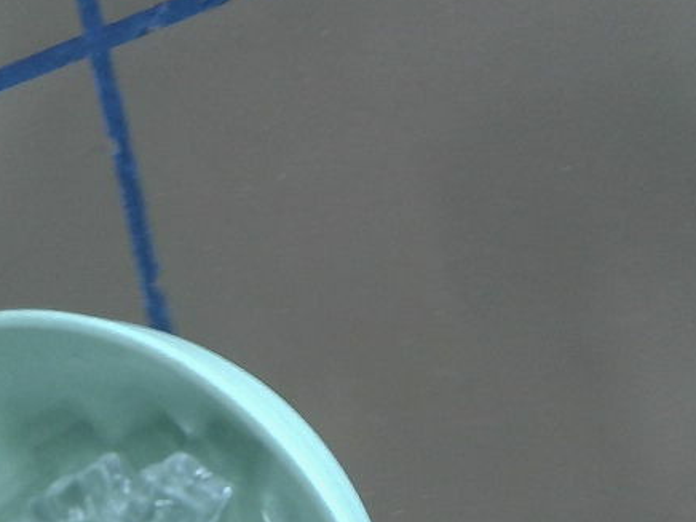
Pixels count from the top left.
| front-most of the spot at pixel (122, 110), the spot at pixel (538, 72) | spot at pixel (538, 72) |
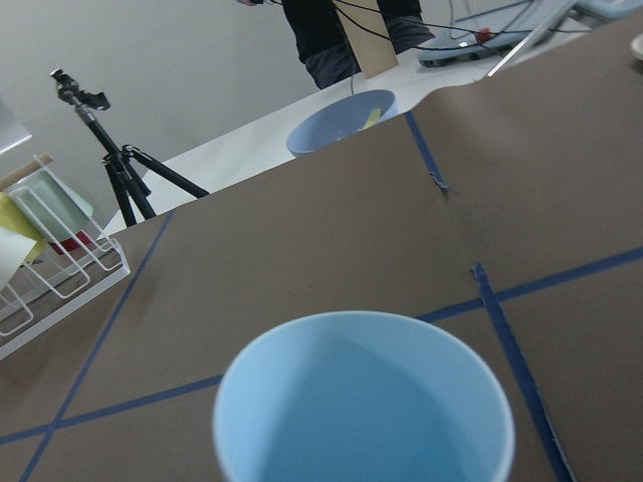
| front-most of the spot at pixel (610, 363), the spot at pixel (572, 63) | spot at pixel (610, 363) |
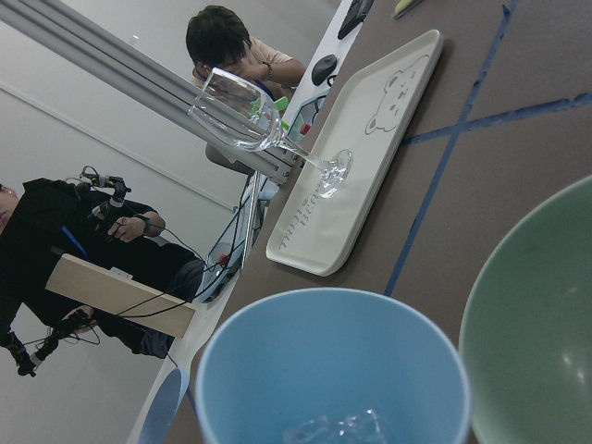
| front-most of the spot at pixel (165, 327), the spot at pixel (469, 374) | spot at pixel (469, 374) |
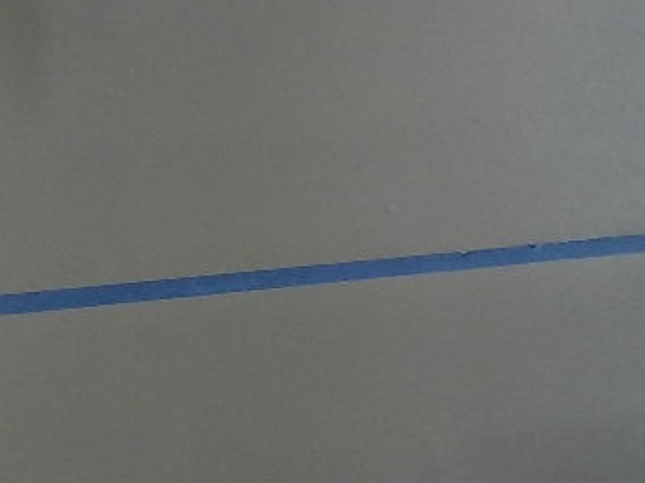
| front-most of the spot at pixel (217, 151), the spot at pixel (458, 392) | spot at pixel (458, 392) |
